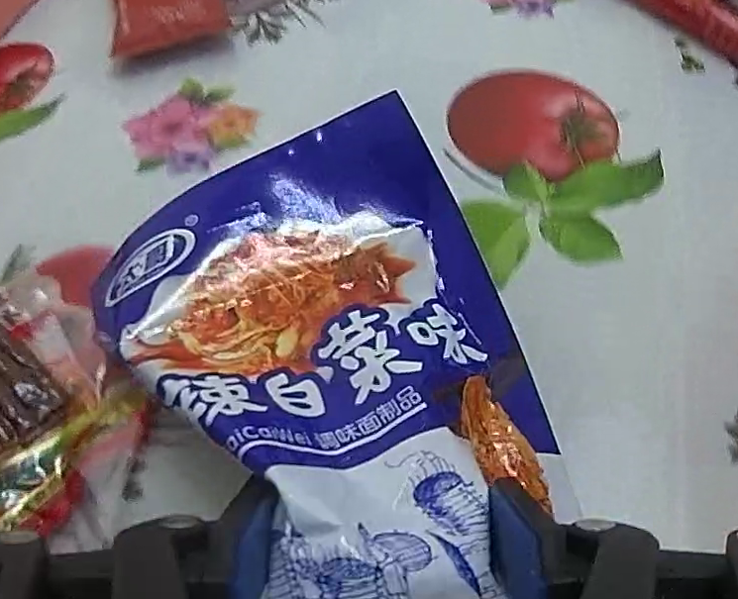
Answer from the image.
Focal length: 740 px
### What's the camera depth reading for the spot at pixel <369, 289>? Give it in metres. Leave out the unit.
0.167

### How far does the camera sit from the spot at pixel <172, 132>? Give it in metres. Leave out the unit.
0.285

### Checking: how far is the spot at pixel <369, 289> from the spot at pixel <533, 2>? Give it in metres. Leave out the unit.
0.227

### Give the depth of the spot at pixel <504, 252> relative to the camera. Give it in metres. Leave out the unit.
0.243

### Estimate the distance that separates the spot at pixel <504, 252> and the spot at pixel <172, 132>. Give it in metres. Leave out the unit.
0.141

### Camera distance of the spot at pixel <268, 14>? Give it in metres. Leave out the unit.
0.331

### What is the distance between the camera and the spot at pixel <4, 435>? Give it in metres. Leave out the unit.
0.187

